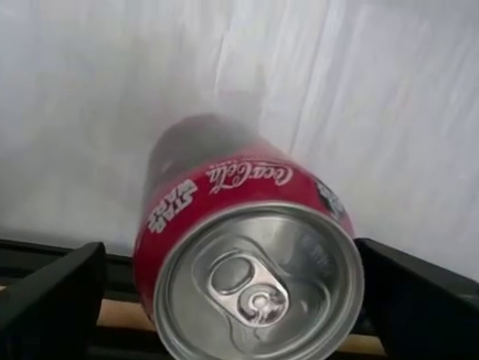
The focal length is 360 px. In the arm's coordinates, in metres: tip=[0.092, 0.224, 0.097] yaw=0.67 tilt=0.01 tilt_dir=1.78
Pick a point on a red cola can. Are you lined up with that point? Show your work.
Red cola can: at (254, 276)
Where the gripper would land: (232, 257)
Offset right in the image ≈ 0.003 m
Offset up in the image ≈ 0.005 m, after correcting for the viewing angle (in raw pixels, the point is below the landing spot)
Image right, in the arm's axes = (cos(yaw), sin(yaw)) = (cos(0.67), sin(0.67)) = (0.784, 0.621)
Image up, in the arm's axes = (-sin(yaw), cos(yaw)) = (-0.621, 0.784)
Move = offset right × image right + offset up × image up = 0.003 × (0.784, 0.621) + 0.005 × (-0.621, 0.784) = (-0.001, 0.006) m
New position = tip + move = (0.092, 0.224) + (-0.001, 0.006) = (0.091, 0.230) m
Length of the move = √((-0.001)² + 0.006²) = 0.006 m
Lined up (within 0.02 m)? 0.006 < 0.02, so yes
